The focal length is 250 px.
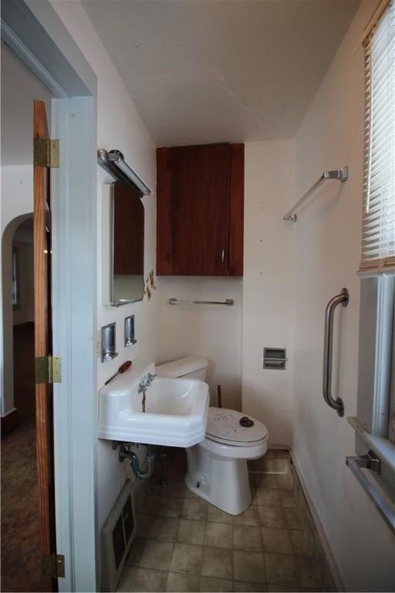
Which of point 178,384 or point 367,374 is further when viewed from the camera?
point 178,384

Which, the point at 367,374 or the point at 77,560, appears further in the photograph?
the point at 77,560

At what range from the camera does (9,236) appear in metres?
2.33

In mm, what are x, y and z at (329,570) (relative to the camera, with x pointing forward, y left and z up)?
(1046, -561, -1170)

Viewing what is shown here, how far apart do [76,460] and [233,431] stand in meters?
0.90

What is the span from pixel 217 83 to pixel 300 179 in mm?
767

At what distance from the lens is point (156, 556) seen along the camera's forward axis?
4.05ft

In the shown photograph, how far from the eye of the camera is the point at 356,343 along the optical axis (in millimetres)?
916

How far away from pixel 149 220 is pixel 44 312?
3.39ft

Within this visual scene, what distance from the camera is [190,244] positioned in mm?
1904

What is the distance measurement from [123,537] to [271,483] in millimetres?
1032

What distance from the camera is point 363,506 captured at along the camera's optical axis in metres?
0.83

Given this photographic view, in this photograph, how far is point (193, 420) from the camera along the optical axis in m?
1.02

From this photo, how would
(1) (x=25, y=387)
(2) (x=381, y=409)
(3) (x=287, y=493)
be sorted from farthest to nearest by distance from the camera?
(1) (x=25, y=387), (3) (x=287, y=493), (2) (x=381, y=409)

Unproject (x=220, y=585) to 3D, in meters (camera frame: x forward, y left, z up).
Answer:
(1.12, -0.10, -1.32)

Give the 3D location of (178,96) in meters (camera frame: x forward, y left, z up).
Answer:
(1.35, 0.10, 1.10)

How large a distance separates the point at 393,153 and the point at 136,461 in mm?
1594

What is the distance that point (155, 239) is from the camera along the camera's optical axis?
1.93 meters

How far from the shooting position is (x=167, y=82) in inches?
49.0

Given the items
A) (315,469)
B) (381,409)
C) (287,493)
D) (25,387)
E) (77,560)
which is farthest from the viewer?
(25,387)

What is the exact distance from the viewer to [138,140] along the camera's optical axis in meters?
1.52

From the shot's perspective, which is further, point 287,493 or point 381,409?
point 287,493

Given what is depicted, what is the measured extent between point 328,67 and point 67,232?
141 centimetres
